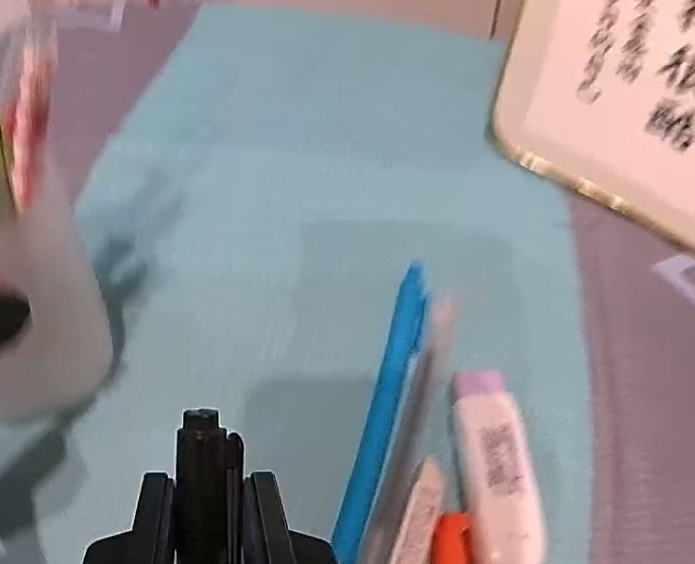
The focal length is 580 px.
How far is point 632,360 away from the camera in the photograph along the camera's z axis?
24.3 cm

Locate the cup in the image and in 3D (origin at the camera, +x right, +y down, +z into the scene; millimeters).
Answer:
(52, 300), at (-93, 5, 168)

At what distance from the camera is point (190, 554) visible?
105mm

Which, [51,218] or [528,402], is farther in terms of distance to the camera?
[528,402]

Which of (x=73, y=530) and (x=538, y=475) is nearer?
(x=73, y=530)

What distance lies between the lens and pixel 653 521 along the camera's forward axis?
19.7cm

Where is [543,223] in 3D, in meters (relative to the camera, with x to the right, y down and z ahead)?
(0.102, -0.031, 0.289)

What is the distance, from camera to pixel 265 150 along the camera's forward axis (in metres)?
0.306

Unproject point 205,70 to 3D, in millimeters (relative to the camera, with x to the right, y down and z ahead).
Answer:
(-87, -141, 357)

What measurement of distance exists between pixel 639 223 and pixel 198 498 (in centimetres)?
28.4

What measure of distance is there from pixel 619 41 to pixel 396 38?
0.579 ft

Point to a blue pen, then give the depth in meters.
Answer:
(392, 394), 0.215 meters

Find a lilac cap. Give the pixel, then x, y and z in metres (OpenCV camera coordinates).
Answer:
(480,384), at (0.051, 0.037, 0.215)

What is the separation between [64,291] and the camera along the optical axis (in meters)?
0.172

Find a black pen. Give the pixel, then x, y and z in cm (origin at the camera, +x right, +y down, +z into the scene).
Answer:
(203, 451), at (-2.8, 3.4, 11.1)

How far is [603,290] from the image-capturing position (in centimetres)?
26.6

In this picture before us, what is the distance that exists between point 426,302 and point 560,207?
0.109m

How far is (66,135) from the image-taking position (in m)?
0.307

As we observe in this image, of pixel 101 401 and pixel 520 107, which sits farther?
pixel 520 107

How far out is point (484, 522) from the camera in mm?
176

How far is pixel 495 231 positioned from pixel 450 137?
73 millimetres
